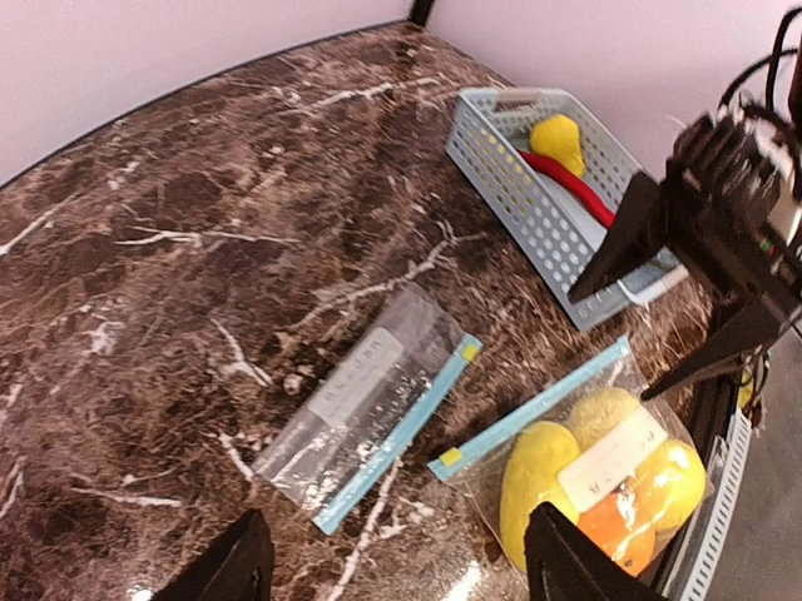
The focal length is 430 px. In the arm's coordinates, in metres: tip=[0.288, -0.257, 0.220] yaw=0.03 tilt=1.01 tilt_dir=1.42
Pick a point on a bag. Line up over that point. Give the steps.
Bag: pixel (610, 457)
Where the gripper would land: (317, 537)
Error right in the picture ≈ 0.196 m
Error up in the picture ≈ 0.045 m
Picture right, in the arm's axes = (cos(yaw), sin(yaw)) = (cos(0.03), sin(0.03)) = (1.000, 0.030)
Picture up, in the arm's axes = (-sin(yaw), cos(yaw)) = (-0.030, 1.000)
Move = error right × picture right + error up × picture up = 0.196 × (1.000, 0.030) + 0.045 × (-0.030, 1.000) = (0.195, 0.051) m
Target = tip + move = (0.288, -0.257) + (0.195, 0.051) = (0.483, -0.206) m
Distance to move = √(0.195² + 0.051²) = 0.202 m
Lined up already (within 0.02 m)? 0.202 ≥ 0.02, so no
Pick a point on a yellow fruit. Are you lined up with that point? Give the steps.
Yellow fruit: pixel (546, 447)
Where the gripper would land: (317, 537)
Error right in the picture ≈ 0.153 m
Error up in the picture ≈ 0.058 m
Picture right, in the arm's axes = (cos(yaw), sin(yaw)) = (cos(0.03), sin(0.03)) = (1.000, 0.030)
Picture up, in the arm's axes = (-sin(yaw), cos(yaw)) = (-0.030, 1.000)
Move = error right × picture right + error up × picture up = 0.153 × (1.000, 0.030) + 0.058 × (-0.030, 1.000) = (0.151, 0.063) m
Target = tip + move = (0.288, -0.257) + (0.151, 0.063) = (0.439, -0.194) m
Distance to move = √(0.151² + 0.063²) = 0.164 m
Lined up (within 0.02 m)? 0.164 ≥ 0.02, so no
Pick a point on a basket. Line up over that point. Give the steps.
Basket: pixel (553, 228)
Where the gripper would land: (317, 537)
Error right in the picture ≈ 0.195 m
Error up in the picture ≈ 0.262 m
Picture right, in the arm's axes = (cos(yaw), sin(yaw)) = (cos(0.03), sin(0.03)) = (1.000, 0.030)
Picture up, in the arm's axes = (-sin(yaw), cos(yaw)) = (-0.030, 1.000)
Move = error right × picture right + error up × picture up = 0.195 × (1.000, 0.030) + 0.262 × (-0.030, 1.000) = (0.187, 0.268) m
Target = tip + move = (0.288, -0.257) + (0.187, 0.268) = (0.475, 0.011) m
Distance to move = √(0.187² + 0.268²) = 0.327 m
Lined up already (within 0.02 m)? 0.327 ≥ 0.02, so no
